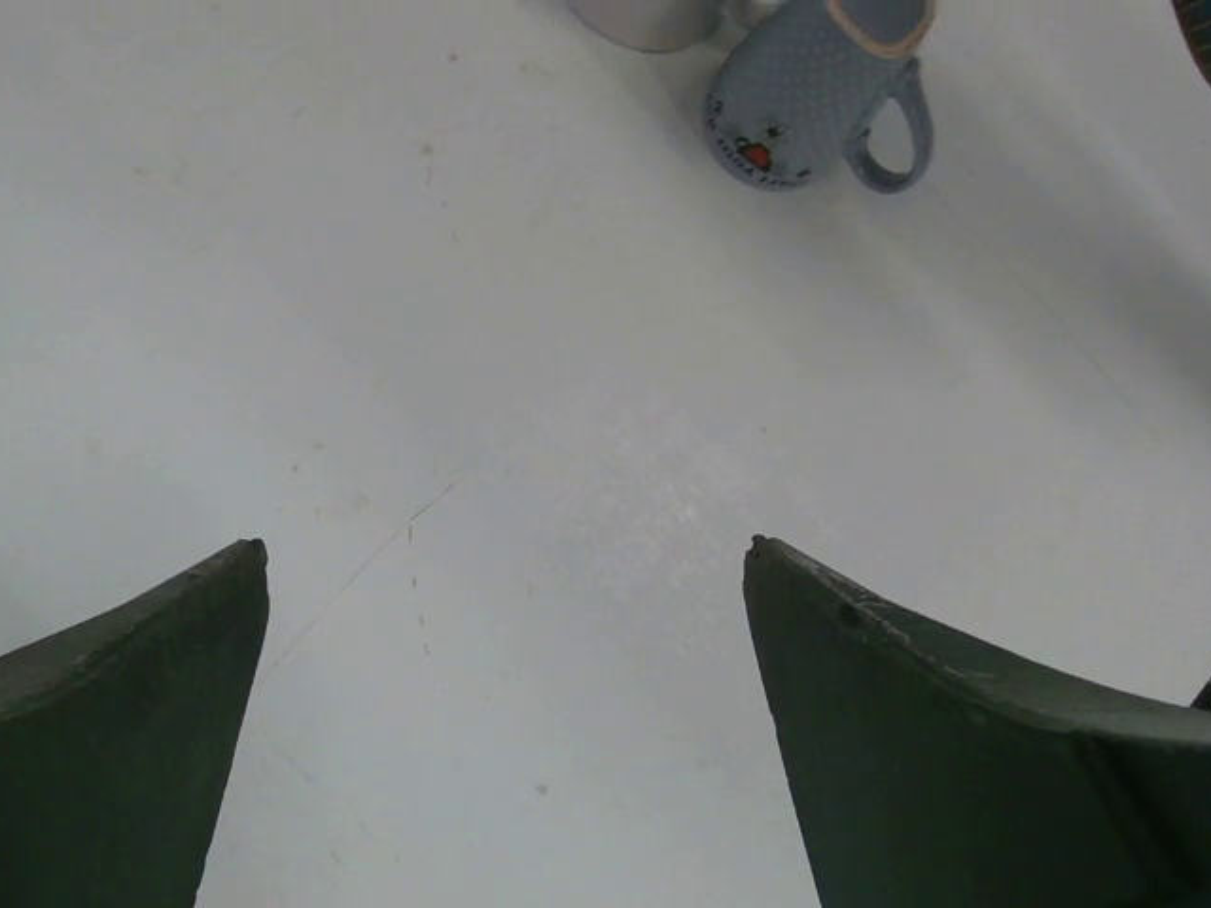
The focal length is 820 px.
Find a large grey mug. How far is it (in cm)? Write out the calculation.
Location: (824, 61)
Opposite edges: (708, 93), (924, 96)
Apparent size = √((924 - 708)² + (96 - 93)²) = 216 px
Physical size ≈ 8.9 cm
Depth = focal length × physical size / apparent size = 820 × 8.9 / 216 = 33.8 cm
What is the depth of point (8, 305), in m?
0.32
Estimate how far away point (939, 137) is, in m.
0.41
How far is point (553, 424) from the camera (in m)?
0.35
